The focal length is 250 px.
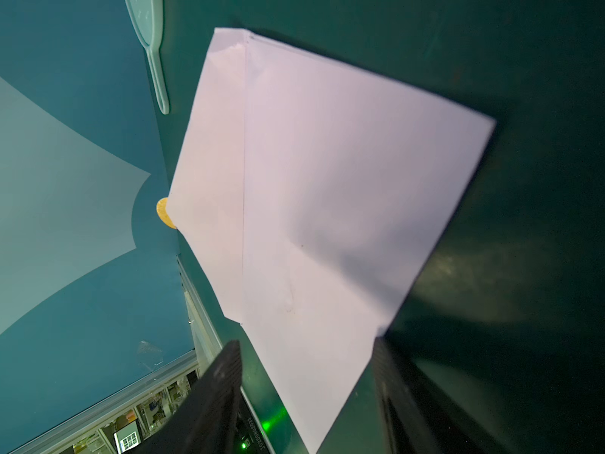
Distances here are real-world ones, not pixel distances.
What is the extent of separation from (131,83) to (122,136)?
0.07 meters

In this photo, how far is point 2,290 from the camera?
35.6 cm

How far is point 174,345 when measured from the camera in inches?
24.05

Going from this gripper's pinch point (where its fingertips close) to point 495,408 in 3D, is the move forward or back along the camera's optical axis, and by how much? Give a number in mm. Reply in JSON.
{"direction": "back", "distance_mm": 27}

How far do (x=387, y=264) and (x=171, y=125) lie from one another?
11.28 inches

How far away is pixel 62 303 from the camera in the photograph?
0.41 m

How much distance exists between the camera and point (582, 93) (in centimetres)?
4.1

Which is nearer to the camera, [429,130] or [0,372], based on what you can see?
[429,130]

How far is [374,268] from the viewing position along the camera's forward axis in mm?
92

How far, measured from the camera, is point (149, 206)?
41.0 cm

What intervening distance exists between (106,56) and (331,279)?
0.37 m

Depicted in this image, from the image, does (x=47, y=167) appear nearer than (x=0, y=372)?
Yes

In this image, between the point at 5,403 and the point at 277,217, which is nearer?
the point at 277,217

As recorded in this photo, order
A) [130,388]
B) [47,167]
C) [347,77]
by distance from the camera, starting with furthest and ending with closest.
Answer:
[130,388], [47,167], [347,77]

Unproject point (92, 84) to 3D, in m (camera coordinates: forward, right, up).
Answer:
(0.296, -0.252, 0.159)

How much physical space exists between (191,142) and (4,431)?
0.62 m

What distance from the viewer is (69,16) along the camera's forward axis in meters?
0.26

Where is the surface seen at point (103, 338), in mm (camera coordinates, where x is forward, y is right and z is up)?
(487, -370, -192)

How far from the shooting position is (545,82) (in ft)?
0.14

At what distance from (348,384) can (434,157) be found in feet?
0.35

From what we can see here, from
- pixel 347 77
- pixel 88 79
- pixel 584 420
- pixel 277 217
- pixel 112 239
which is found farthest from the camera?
pixel 112 239

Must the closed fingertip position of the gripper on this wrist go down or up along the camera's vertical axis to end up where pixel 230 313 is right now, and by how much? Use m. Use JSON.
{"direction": "down", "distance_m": 0.032}

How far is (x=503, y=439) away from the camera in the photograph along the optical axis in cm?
7.1

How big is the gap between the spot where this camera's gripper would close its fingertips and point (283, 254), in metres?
0.06

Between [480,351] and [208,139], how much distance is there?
0.18 m

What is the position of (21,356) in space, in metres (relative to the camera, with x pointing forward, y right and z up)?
(0.415, -0.443, -0.190)

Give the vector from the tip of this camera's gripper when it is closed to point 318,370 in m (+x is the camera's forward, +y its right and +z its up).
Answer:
(0.048, 0.008, -0.029)
